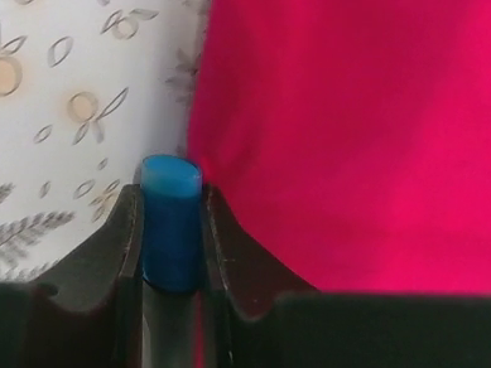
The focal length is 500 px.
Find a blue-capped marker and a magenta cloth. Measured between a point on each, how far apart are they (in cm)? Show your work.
Blue-capped marker: at (171, 179), depth ~ 13.1 cm
Magenta cloth: at (386, 129), depth ~ 13.4 cm
Gap across the image ~ 6.0 cm
Depth gap = 13.4 - 13.1 = 0.3 cm
Straight-line distance = sqrt(gap across the image**2 + depth gap**2) = sqrt(6.0**2 + 0.3**2) = 6.0 cm
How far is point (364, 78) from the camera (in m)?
0.13
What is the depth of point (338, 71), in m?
0.13
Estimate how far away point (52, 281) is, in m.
0.08
